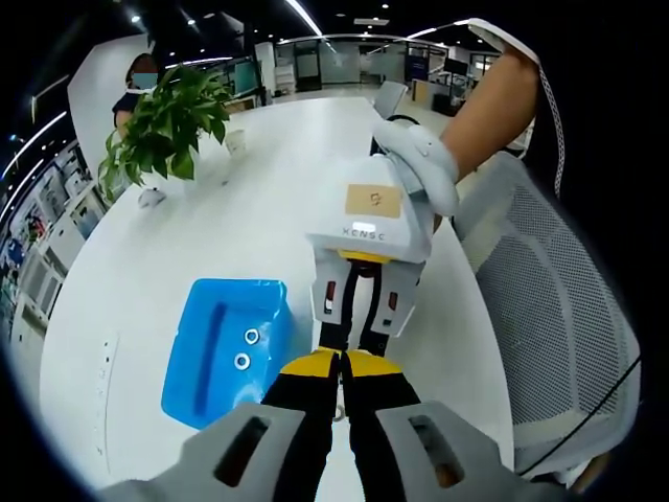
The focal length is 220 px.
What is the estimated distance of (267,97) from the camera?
134.9 centimetres

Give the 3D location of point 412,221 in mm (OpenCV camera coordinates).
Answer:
(34, -14, 99)

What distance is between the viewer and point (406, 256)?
0.106 meters

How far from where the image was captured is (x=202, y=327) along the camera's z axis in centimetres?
21.9

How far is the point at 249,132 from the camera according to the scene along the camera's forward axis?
0.807 m

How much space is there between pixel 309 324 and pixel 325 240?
0.546 ft

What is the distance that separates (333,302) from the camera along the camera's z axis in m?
0.173

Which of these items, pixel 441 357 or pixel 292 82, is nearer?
pixel 441 357

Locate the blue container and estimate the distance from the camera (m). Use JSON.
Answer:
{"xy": [200, 357], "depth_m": 0.202}

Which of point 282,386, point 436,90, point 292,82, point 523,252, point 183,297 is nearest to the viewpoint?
point 282,386

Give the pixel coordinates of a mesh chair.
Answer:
[554,315]

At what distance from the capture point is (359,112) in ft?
3.025

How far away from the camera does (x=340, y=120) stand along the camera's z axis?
809mm

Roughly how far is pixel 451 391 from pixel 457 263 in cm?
18.4

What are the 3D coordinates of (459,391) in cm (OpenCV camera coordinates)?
(12.9, 15.0, 17.6)

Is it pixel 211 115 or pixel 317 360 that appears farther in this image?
pixel 211 115

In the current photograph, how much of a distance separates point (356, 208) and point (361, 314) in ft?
0.585

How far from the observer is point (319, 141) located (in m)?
0.628

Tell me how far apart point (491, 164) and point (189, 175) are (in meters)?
0.583
